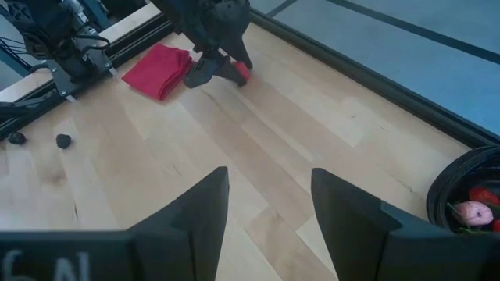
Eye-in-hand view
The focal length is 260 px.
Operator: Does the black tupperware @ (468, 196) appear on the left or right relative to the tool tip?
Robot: Right, as far as I can tell.
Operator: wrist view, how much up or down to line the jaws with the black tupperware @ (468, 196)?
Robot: Roughly 4.0 inches down.
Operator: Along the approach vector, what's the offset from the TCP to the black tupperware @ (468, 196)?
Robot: Around 5.7 inches forward.
